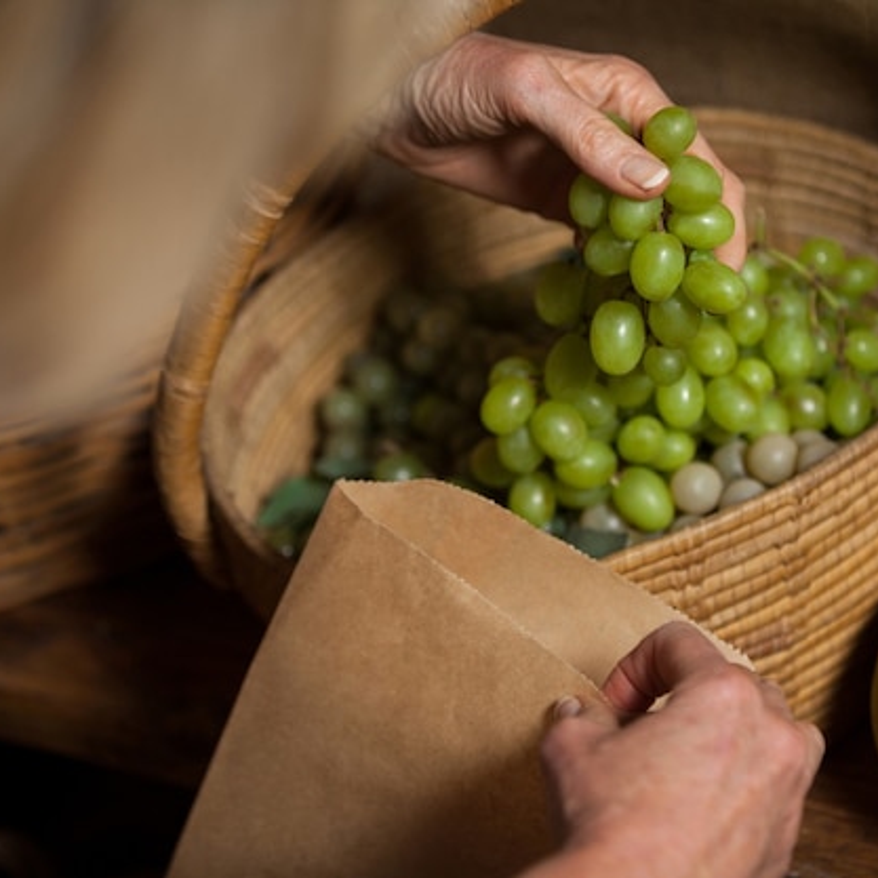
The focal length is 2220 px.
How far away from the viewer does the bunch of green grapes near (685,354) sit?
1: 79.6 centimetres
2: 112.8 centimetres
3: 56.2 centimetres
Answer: 1: 79.6 centimetres
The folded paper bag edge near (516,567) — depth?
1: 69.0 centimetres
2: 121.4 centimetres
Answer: 1: 69.0 centimetres
